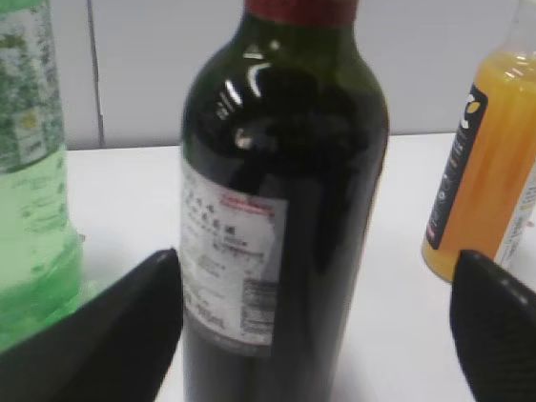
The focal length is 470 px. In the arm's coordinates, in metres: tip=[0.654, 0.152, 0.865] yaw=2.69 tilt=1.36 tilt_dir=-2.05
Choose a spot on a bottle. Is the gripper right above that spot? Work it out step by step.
Bottle: pixel (525, 99)
Going straight down, the gripper lands at: (302, 370)
Offset right in the picture ≈ 0.094 m
Offset up in the picture ≈ 0.109 m
Picture right, in the arm's axes = (cos(yaw), sin(yaw)) = (cos(2.69), sin(2.69)) = (-0.900, 0.436)
Picture up, in the arm's axes = (-sin(yaw), cos(yaw)) = (-0.436, -0.900)
Move = offset right · picture right + offset up · picture up = 0.094 · (-0.900, 0.436) + 0.109 · (-0.436, -0.900) = (-0.132, -0.057) m
New position = tip + move = (0.654, 0.152) + (-0.132, -0.057) = (0.522, 0.095) m
Length of the move = √((-0.132)² + (-0.057)²) = 0.144 m
Lined up (within 0.02 m)? 0.144 ≥ 0.02, so no
